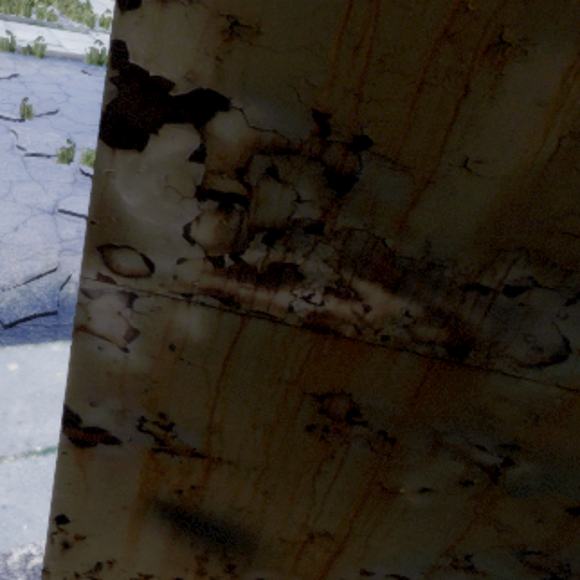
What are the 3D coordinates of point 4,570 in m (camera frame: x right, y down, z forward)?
(-1.36, 1.32, 2.68)

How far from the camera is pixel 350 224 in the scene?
1442 mm

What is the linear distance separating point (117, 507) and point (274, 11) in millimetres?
1623

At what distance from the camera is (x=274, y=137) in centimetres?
132

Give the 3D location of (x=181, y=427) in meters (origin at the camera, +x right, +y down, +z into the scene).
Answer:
(-0.34, 0.42, 1.77)

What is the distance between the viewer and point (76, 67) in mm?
10884

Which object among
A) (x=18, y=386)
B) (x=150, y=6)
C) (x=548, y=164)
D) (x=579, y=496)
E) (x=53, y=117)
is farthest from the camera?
(x=53, y=117)

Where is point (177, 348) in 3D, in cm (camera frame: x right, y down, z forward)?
(-32, 16, 162)

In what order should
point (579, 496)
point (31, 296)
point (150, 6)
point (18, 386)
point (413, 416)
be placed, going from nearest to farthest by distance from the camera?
point (150, 6), point (413, 416), point (579, 496), point (18, 386), point (31, 296)

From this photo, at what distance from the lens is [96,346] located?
161cm

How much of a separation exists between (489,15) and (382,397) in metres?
1.03

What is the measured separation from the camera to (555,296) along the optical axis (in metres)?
1.57

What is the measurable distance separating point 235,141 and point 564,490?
1.52m

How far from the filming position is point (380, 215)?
4.70ft

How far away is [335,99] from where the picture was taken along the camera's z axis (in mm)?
1284

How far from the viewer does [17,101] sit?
326 inches

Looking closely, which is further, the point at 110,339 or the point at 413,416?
the point at 413,416

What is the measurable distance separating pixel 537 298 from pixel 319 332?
57 cm

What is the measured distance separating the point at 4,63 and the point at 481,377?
10792 millimetres

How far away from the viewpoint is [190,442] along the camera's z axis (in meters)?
1.80

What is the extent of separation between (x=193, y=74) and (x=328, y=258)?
560mm

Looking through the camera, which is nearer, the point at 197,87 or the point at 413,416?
the point at 197,87

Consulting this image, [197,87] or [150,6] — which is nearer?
[150,6]
